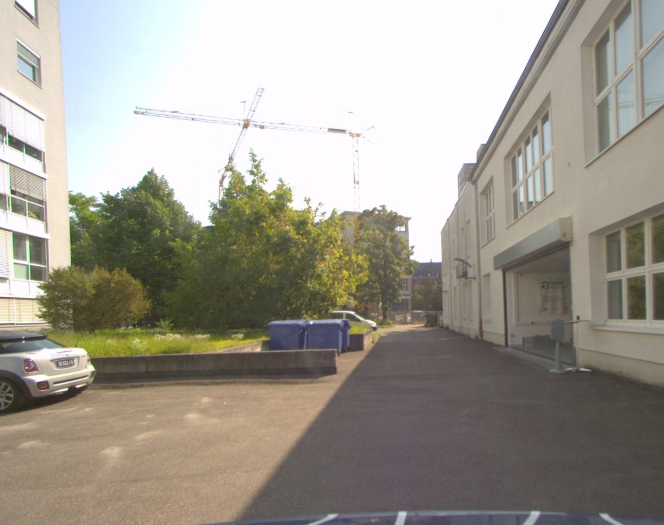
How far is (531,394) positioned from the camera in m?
6.47

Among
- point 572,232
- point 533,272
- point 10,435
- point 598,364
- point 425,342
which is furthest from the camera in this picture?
point 425,342

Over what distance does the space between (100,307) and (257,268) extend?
6.82m

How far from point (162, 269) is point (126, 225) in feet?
12.5

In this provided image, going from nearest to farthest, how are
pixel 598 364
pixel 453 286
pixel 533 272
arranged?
pixel 598 364 → pixel 533 272 → pixel 453 286

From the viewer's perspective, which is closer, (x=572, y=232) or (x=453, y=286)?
(x=572, y=232)

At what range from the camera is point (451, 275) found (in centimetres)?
2938

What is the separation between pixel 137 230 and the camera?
33.2 meters

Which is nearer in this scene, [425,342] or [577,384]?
[577,384]

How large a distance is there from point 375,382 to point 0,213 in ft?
66.8

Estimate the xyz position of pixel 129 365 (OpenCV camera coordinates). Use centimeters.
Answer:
(-453, 244, 984)

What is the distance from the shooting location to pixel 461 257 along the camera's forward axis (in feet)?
81.0

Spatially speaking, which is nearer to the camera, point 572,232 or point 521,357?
point 572,232

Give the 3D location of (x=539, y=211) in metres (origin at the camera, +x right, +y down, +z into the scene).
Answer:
(6.21, -1.53, 11.08)

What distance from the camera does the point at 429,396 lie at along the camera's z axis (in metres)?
6.91

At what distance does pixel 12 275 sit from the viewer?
68.9ft

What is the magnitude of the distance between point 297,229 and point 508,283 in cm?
950

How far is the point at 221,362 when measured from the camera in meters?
9.47

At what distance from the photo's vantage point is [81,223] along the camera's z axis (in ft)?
149

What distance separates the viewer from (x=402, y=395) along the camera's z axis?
7197mm

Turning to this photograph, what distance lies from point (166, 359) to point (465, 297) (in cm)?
1876

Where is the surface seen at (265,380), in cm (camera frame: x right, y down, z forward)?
(-145, 274, 924)

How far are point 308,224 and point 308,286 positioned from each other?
323cm
